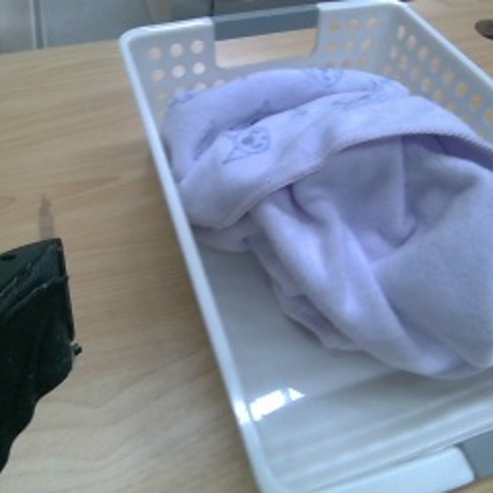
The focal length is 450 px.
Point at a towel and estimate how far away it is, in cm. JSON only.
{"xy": [339, 179], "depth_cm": 20.6}
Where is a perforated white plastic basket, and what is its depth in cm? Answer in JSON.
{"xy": [354, 426], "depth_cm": 22.4}
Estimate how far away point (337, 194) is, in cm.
20.9
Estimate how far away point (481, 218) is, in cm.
18.1
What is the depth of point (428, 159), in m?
0.194
